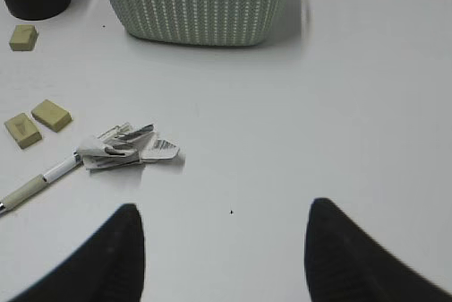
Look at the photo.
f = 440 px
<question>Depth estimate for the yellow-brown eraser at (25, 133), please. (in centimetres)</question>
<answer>approx. 41.7 cm</answer>
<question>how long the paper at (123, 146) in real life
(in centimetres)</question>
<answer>approx. 8.1 cm</answer>
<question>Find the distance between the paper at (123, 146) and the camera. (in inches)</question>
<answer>approx. 15.9 in</answer>
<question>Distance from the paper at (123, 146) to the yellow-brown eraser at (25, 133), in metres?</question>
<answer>approx. 0.096 m</answer>
